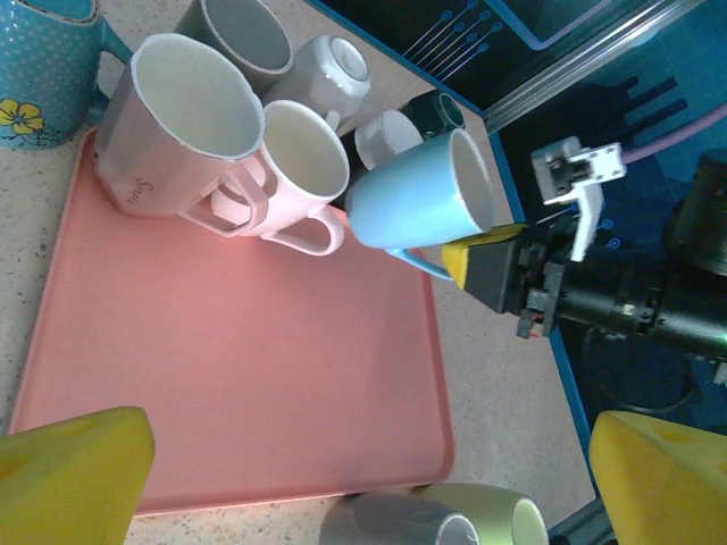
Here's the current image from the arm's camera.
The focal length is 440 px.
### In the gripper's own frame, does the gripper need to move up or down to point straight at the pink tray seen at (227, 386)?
Down

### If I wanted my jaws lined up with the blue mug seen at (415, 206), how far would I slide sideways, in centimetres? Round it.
Right by 3 cm

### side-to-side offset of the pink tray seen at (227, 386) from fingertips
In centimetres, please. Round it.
Left by 11 cm

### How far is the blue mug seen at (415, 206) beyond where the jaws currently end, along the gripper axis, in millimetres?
243 mm

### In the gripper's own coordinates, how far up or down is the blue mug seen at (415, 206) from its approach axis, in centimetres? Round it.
Down by 3 cm

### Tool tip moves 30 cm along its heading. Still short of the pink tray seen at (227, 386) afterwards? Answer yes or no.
No

